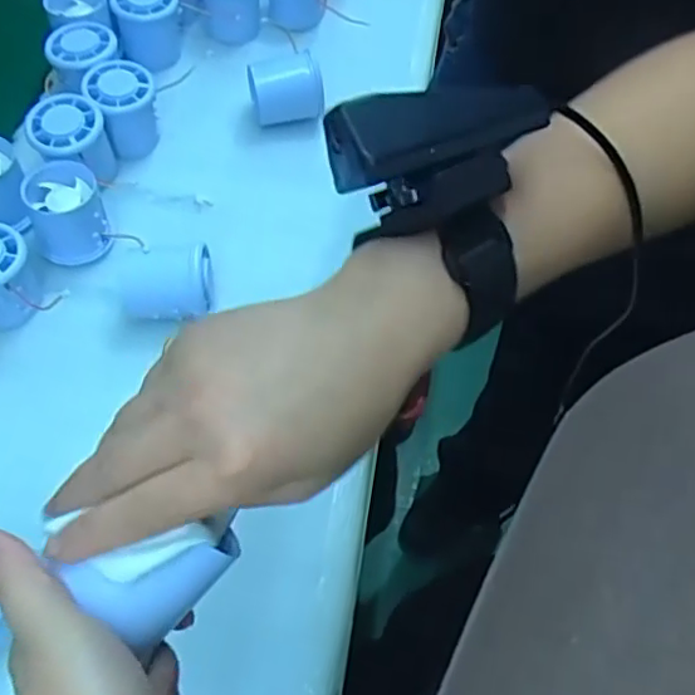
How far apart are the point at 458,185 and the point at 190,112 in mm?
430

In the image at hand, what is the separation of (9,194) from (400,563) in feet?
2.931

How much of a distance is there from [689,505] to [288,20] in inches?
25.68

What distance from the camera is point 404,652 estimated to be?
3.435 ft

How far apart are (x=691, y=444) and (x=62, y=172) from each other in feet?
1.582

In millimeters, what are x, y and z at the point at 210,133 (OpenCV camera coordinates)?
(-115, -180, 599)

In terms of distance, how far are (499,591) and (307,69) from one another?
1.652 feet

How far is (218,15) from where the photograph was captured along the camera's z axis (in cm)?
65.6

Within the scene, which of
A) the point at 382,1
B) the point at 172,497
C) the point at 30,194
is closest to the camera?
the point at 172,497

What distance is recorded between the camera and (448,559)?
1220 mm

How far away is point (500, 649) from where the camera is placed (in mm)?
166

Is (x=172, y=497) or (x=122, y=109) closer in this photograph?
(x=172, y=497)

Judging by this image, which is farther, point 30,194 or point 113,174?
point 113,174

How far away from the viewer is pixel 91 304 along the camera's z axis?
1.728 feet

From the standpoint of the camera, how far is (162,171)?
585 millimetres

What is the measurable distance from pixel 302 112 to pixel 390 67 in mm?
124

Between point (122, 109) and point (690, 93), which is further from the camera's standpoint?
point (122, 109)

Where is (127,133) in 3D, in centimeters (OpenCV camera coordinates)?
(-17.6, -17.1, 57.0)

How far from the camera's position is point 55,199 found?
515 millimetres

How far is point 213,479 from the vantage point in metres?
0.211

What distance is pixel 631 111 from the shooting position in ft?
0.946

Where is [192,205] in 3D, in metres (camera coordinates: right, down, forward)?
(-0.126, -0.115, 0.577)

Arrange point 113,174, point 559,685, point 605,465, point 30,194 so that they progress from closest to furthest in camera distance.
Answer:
point 559,685 → point 605,465 → point 30,194 → point 113,174
